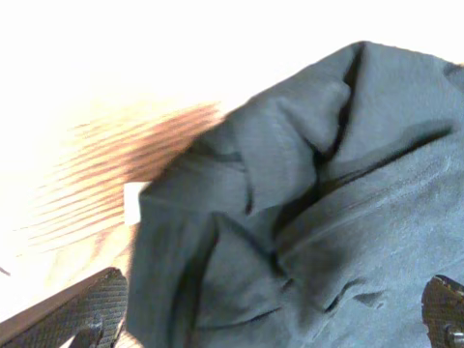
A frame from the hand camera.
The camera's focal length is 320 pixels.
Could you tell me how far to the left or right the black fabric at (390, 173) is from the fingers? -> I'd say 6.7 centimeters to the right.
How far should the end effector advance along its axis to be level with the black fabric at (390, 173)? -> I'd say 9.5 centimeters.
